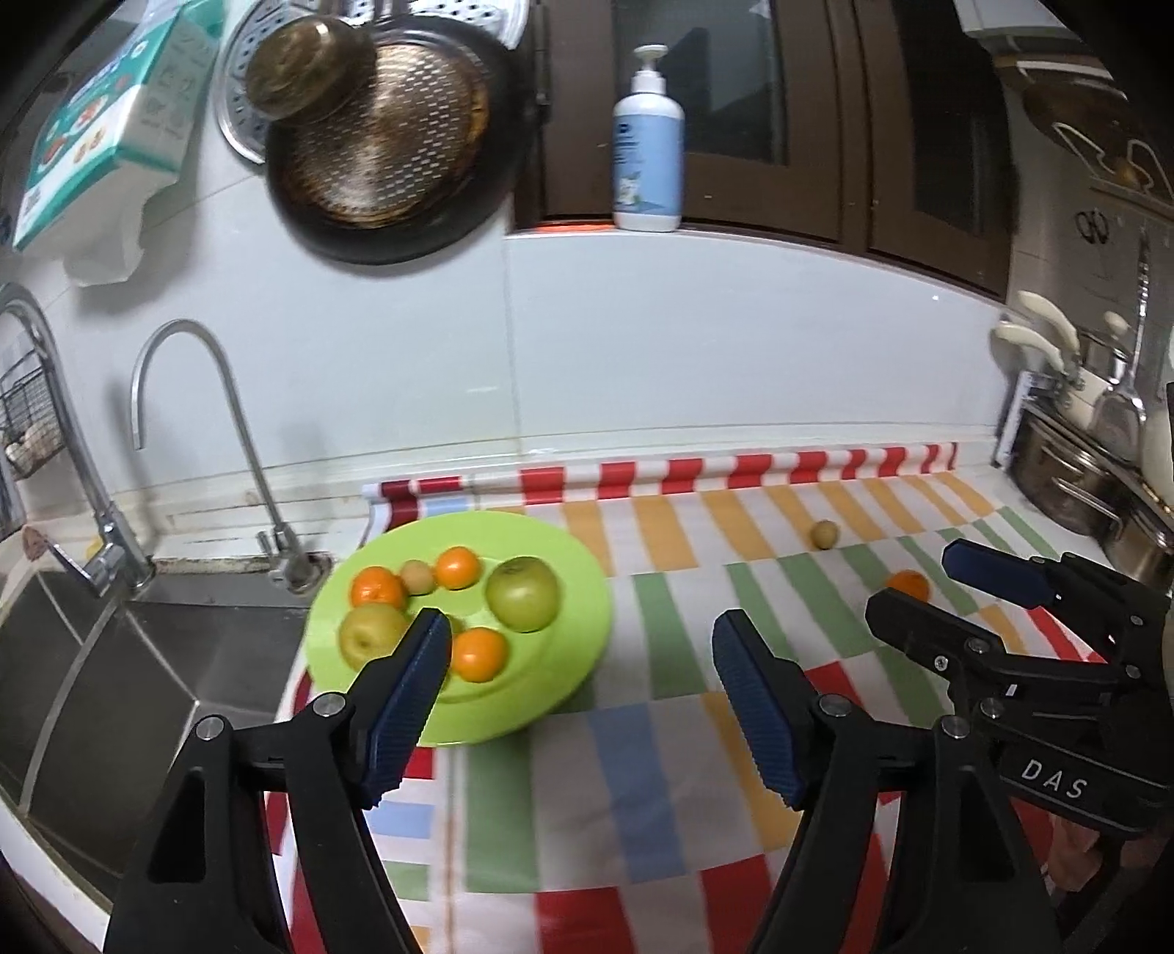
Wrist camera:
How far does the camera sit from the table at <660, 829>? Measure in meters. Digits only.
0.185
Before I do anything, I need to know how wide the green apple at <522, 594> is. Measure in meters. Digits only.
0.049
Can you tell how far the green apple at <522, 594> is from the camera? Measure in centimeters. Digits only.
27.9
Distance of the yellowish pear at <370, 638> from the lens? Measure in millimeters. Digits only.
242
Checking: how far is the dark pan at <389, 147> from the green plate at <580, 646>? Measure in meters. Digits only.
0.378
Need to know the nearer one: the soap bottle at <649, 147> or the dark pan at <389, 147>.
dark pan
